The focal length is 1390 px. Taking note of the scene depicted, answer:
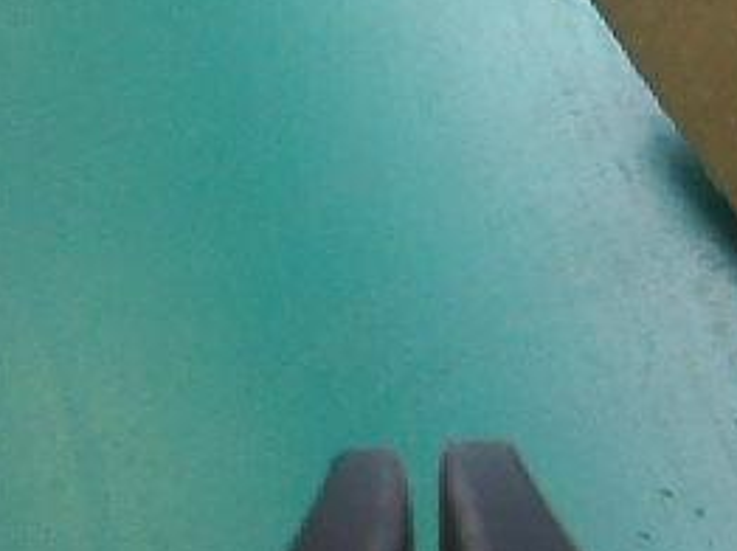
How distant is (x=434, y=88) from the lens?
1.585 ft

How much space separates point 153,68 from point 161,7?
0.029 m

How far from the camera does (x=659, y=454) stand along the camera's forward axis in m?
0.400

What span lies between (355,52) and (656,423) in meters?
0.181

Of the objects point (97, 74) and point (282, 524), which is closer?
point (282, 524)

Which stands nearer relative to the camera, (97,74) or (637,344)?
(637,344)

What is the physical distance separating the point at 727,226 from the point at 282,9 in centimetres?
19.5

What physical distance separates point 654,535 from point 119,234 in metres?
0.221

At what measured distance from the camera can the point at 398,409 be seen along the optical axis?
43.5 centimetres

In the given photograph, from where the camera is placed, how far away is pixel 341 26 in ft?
1.672

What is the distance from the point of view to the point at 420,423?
0.431 meters

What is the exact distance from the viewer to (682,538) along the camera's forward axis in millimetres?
388

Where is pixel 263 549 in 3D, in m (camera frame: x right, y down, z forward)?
(-0.032, 0.083, 0.432)

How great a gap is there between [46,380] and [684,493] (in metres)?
0.222

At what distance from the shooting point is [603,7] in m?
0.409

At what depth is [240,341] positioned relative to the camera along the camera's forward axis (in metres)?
0.466

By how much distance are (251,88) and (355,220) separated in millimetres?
76

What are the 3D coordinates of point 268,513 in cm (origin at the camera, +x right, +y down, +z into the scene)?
(-3.1, 7.3, 43.6)

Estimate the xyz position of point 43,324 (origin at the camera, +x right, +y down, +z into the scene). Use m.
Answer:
(-0.115, 0.017, 0.499)

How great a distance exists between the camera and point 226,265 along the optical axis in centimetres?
48.2
